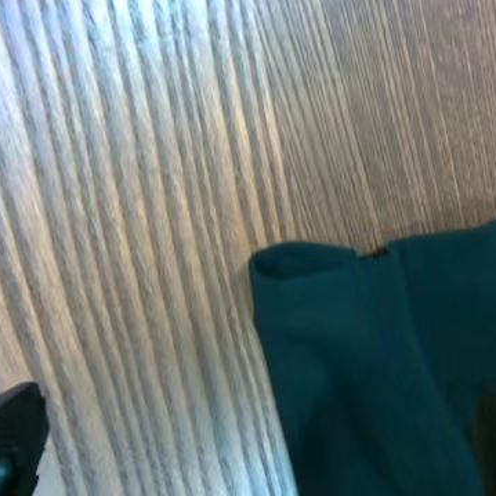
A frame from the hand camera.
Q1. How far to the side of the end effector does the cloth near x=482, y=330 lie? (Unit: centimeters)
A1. right: 9.3

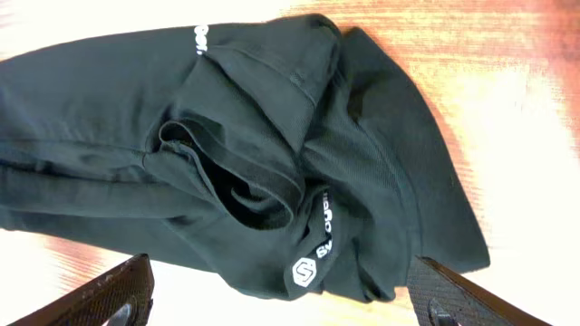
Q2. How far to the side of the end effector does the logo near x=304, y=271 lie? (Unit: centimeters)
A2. right: 1.1

